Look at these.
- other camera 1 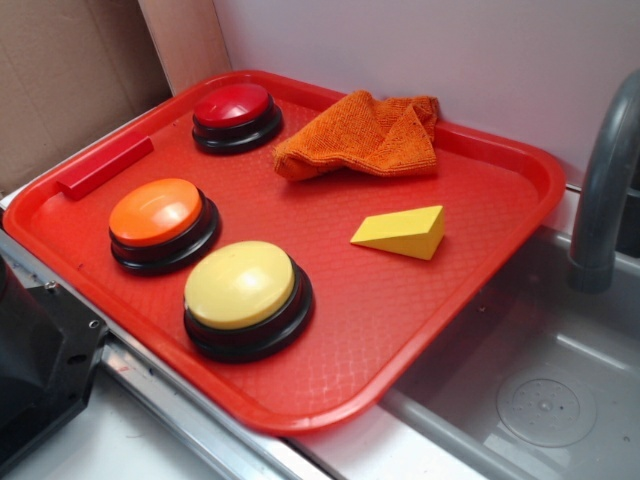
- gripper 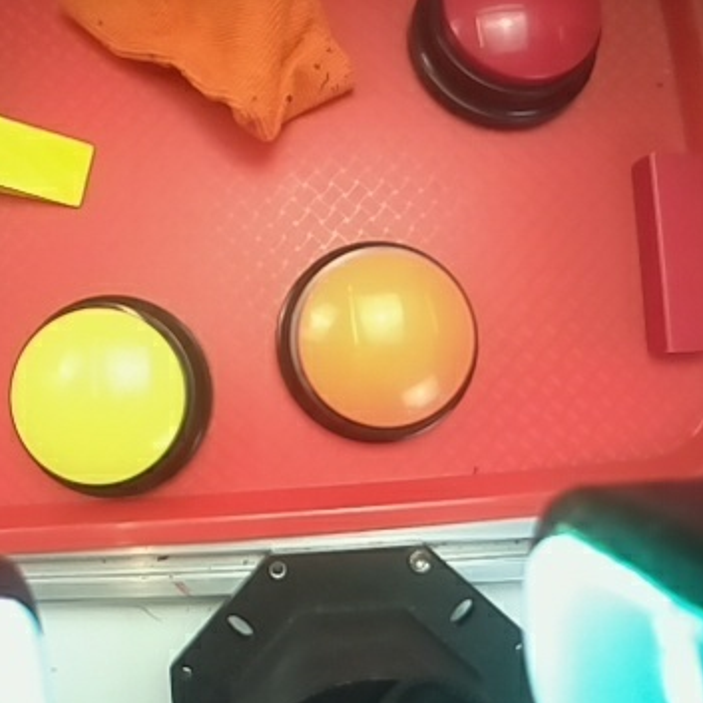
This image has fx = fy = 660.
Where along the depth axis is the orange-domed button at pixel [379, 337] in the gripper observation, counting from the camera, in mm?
265
